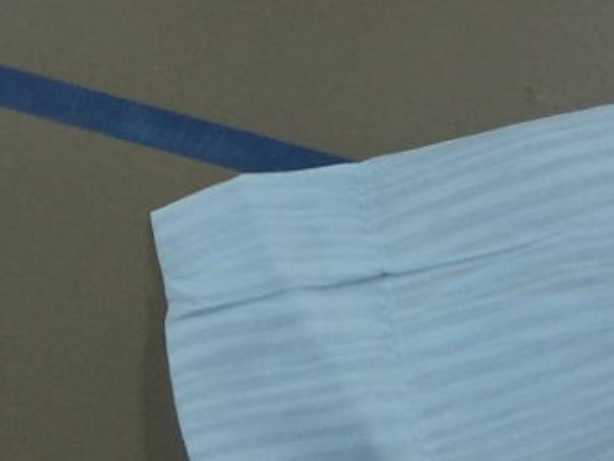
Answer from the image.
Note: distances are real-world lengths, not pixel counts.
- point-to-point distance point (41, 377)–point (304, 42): 9.6 cm
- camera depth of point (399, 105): 19.8 cm
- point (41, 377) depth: 17.3 cm
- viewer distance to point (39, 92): 19.0 cm
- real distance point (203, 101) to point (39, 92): 3.8 cm
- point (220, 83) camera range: 19.5 cm
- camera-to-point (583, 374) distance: 18.2 cm
